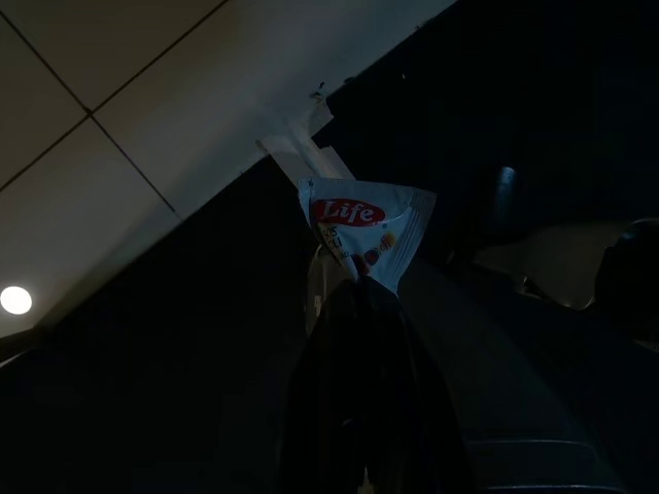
Quick one: depth of the small packet located at (x=362, y=232), in centimetres? Close to 11.8 centimeters.
From this vantage point, how far off is the surface at (x=345, y=58), in centimetres? Its depth is about 51.5 centimeters.
Camera distance of the surface at (x=377, y=53), in centimetres? Approximately 51.9 centimeters.
